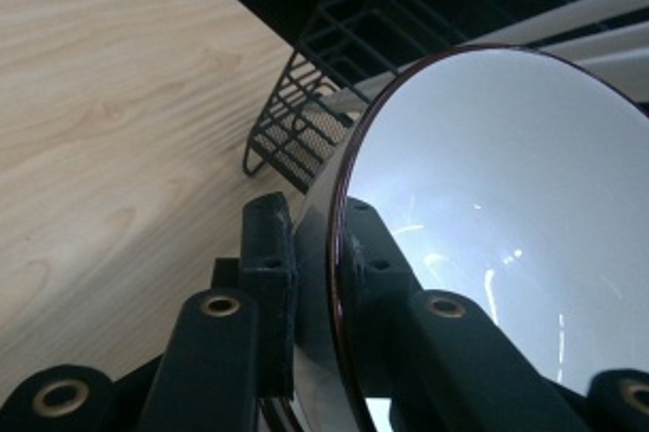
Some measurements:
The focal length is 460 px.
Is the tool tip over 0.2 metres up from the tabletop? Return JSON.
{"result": false}
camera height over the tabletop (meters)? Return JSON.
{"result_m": 0.195}
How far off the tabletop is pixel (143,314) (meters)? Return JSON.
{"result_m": 0.000}
